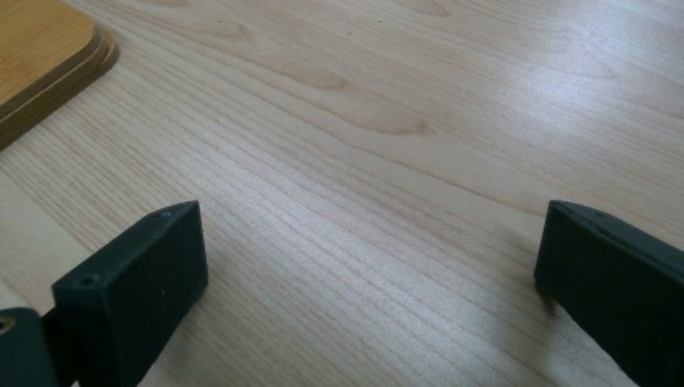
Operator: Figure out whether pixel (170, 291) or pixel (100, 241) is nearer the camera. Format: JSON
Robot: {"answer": "pixel (170, 291)"}
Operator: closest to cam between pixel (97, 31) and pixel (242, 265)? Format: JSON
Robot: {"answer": "pixel (242, 265)"}
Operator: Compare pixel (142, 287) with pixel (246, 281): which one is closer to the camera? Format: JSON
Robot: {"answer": "pixel (142, 287)"}
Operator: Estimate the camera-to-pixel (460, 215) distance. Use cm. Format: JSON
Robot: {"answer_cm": 10.4}
